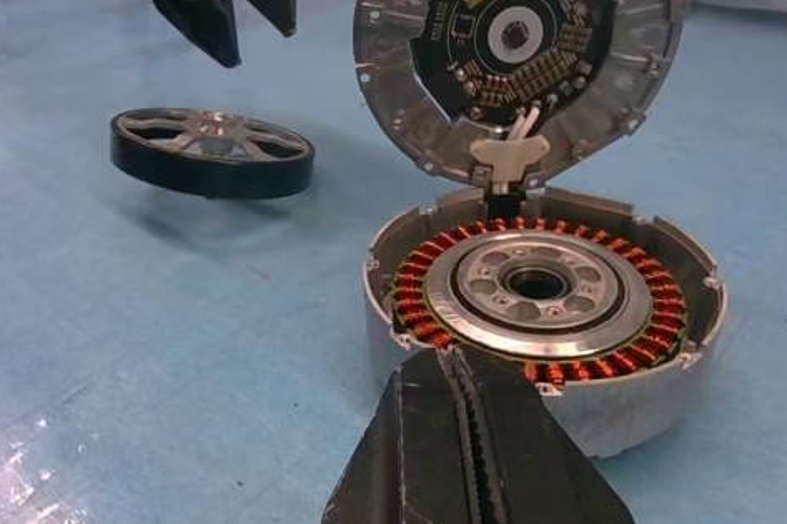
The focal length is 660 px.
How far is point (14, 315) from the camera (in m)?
0.231
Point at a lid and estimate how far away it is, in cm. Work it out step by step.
Location: (518, 19)
Opposite edges: (355, 41), (676, 41)
Apparent size = 676 - 355 = 321 px
Actual size ≈ 9.5 cm
Depth = focal length · actual size / apparent size = 660 · 9.5 / 321 = 19.5 cm
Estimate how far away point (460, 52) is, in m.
0.197
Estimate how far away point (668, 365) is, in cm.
15.4
